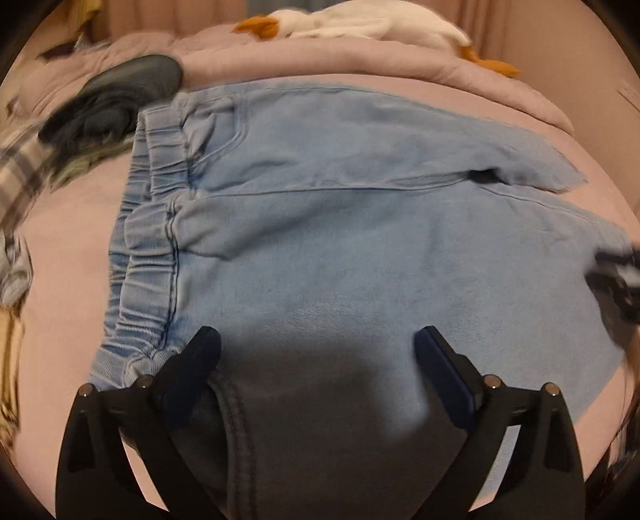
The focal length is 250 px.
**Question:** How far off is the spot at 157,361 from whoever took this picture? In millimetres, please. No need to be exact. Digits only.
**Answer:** 88

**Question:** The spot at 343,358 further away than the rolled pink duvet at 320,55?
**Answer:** no

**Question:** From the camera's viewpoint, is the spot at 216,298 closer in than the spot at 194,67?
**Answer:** yes

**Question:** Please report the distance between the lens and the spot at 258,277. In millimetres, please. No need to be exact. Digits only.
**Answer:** 120

